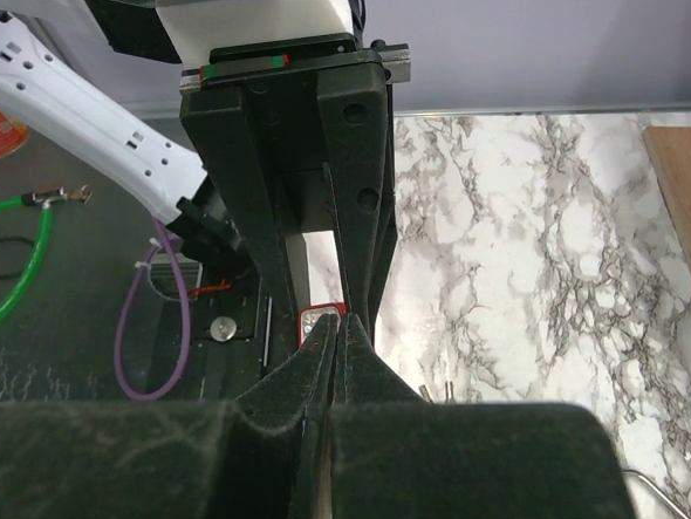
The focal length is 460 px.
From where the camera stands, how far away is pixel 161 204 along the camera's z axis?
0.425 meters

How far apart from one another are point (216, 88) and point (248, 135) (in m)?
0.018

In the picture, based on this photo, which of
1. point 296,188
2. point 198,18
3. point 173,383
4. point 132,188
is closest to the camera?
point 198,18

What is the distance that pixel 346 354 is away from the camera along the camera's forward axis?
0.104 m

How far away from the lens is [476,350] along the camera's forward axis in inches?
19.56

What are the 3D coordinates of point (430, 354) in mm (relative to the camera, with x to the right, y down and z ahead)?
(93, 104, 498)

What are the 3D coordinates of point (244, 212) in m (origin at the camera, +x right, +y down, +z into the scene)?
(-0.037, -0.017, 0.171)

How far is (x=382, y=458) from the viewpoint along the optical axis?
3.1 centimetres

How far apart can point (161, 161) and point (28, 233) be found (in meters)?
0.314

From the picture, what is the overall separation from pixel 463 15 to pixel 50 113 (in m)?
0.486

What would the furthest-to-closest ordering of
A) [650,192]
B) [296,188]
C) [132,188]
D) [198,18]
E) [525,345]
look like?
[650,192]
[525,345]
[132,188]
[296,188]
[198,18]

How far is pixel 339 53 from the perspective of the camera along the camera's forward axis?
15.3 centimetres

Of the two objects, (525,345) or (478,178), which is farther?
(478,178)

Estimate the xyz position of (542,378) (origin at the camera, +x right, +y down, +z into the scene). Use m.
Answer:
(0.209, 0.126, 0.477)

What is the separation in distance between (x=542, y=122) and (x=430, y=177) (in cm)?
19.4

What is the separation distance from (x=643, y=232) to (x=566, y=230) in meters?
0.095

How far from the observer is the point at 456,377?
0.484m

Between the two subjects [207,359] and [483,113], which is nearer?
[207,359]

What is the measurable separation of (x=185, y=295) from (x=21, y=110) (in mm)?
202

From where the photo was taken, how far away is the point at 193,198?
436 mm

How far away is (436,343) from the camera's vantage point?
1.653 feet

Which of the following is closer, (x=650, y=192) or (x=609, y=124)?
(x=650, y=192)

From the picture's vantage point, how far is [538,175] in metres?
0.606
